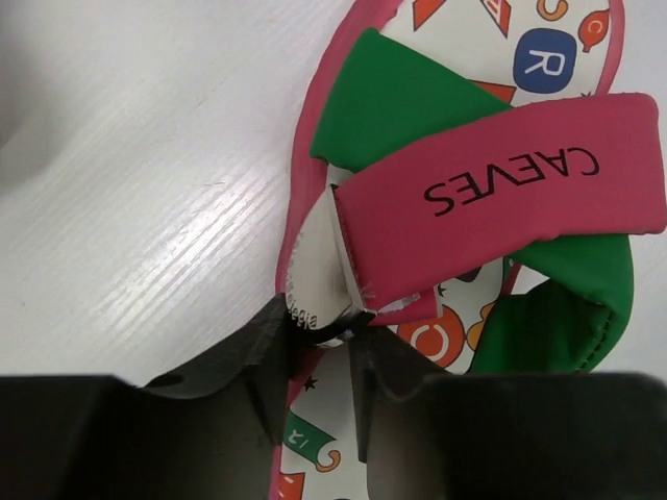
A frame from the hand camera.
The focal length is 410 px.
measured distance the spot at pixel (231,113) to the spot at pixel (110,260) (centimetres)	8.3
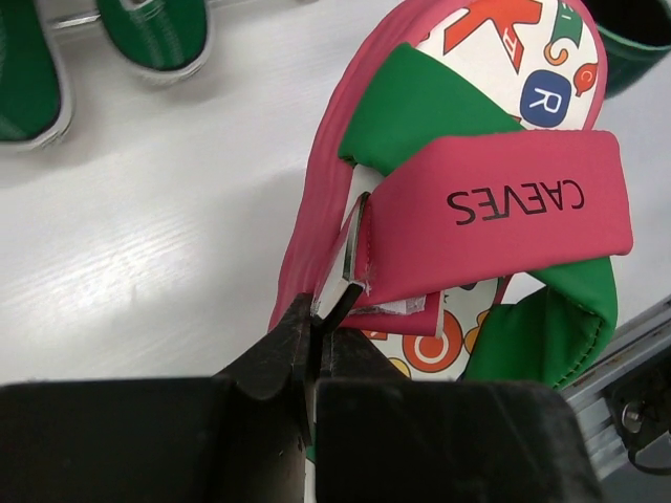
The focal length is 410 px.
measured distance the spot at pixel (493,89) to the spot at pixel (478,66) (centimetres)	1.0
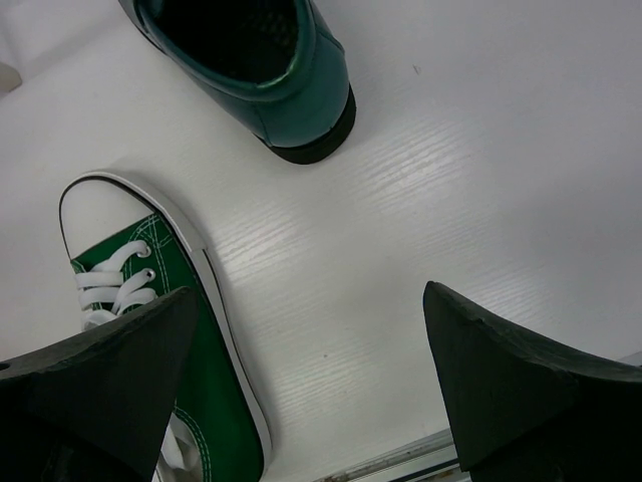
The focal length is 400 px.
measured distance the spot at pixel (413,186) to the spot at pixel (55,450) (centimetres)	25.4
